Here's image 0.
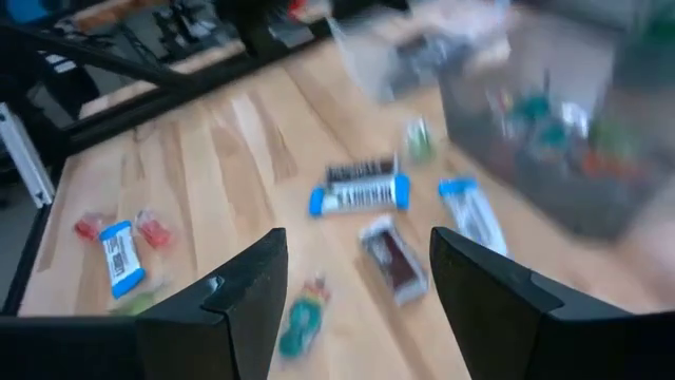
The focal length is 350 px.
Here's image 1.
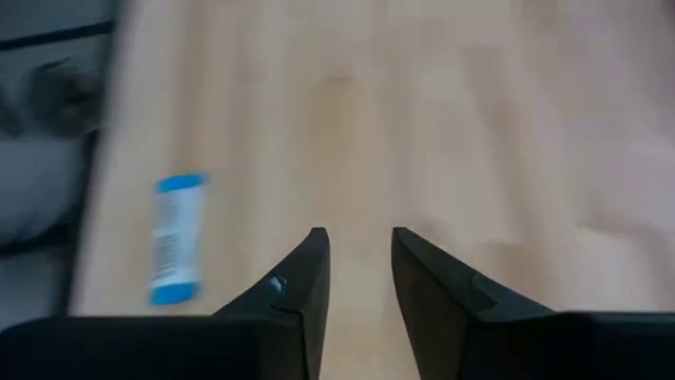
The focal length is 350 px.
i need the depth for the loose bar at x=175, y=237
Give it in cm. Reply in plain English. About 25.4 cm.
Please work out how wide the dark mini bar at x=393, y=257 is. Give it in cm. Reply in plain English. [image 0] 2.9 cm, roughly.
